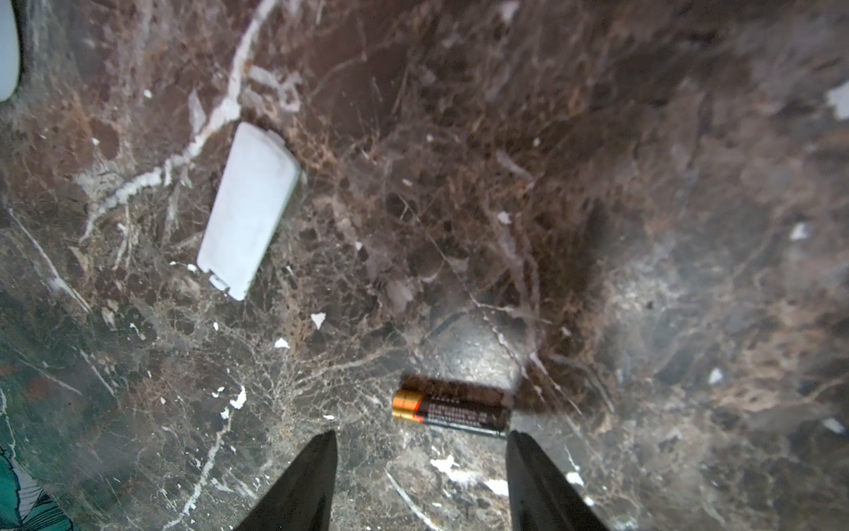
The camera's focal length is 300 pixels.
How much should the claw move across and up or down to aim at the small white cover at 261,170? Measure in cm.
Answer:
left 5.3 cm, up 7.2 cm
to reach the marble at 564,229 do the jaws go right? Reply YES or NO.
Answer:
YES
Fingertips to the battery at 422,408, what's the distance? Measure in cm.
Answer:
1.6 cm
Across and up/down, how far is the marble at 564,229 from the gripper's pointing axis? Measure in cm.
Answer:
right 4.0 cm, up 6.2 cm
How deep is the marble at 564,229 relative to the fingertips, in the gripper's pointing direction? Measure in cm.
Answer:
1.5 cm
